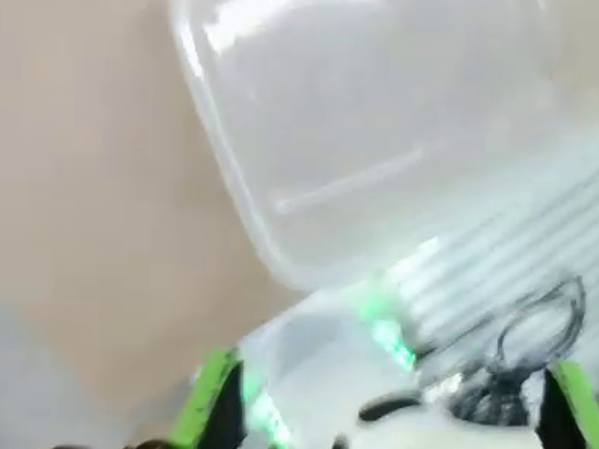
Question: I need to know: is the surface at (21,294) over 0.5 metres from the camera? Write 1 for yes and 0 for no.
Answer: 0

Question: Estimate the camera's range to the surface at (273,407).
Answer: ~0.521 metres

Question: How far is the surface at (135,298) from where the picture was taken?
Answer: ~0.381 metres

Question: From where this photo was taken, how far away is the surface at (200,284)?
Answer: ~0.392 metres

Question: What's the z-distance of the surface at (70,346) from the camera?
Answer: ~0.373 metres

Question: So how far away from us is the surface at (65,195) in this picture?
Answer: ~0.352 metres

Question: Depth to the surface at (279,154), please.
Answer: ~0.390 metres

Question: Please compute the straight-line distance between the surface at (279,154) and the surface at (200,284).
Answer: ~0.109 metres

